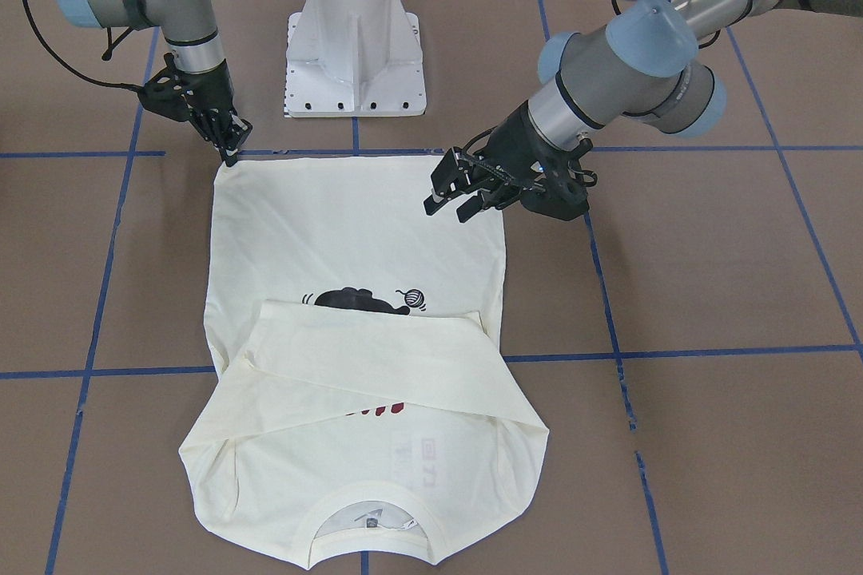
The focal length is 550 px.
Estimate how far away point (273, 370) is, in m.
0.811
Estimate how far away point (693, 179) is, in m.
1.014
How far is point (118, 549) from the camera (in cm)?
71.5
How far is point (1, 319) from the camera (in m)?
0.840
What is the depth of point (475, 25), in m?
1.140
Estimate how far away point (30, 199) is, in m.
0.924
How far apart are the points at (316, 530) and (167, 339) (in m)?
0.362
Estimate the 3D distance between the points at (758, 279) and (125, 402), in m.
1.023
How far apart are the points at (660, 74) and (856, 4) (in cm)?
43.6
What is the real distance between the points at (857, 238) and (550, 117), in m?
0.773
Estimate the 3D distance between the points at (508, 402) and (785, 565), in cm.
42.5
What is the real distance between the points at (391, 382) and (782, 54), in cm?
108.5
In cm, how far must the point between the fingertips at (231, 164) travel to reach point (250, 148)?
5.0
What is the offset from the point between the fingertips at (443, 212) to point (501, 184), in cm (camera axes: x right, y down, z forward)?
6.4, -2.4, -6.4
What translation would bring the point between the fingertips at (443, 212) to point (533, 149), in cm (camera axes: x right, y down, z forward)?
8.4, -4.6, -13.9
